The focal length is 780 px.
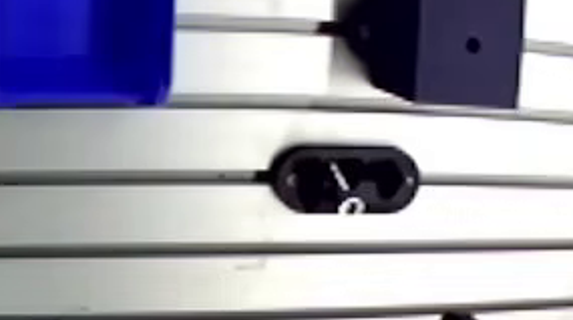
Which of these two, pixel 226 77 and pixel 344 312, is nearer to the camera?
pixel 226 77

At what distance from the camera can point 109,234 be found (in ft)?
1.629

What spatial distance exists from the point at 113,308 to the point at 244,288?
0.299 feet

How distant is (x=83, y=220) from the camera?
0.490 metres

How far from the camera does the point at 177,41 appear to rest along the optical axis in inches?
18.88

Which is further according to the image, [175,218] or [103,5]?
[175,218]

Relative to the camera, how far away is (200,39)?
0.484 metres

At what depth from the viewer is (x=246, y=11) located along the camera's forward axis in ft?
1.598

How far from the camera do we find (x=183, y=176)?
0.507m

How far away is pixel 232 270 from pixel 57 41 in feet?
0.635

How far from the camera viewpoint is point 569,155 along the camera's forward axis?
57.7cm

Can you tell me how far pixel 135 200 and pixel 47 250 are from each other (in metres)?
0.069

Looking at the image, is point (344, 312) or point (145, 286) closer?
point (145, 286)

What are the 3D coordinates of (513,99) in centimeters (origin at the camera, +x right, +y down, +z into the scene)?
(14.4, -4.0, 47.2)

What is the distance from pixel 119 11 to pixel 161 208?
13.3cm

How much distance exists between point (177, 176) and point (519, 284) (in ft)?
0.936

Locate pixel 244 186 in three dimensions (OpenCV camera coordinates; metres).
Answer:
(-0.028, 0.017, 0.513)

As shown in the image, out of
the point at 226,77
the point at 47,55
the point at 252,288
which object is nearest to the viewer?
the point at 47,55

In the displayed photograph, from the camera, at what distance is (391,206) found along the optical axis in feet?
1.724

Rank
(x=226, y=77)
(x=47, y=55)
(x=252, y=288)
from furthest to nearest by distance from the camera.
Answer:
(x=252, y=288)
(x=226, y=77)
(x=47, y=55)

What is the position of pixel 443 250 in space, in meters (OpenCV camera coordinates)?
(0.118, 0.065, 0.566)

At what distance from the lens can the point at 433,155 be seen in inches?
21.46
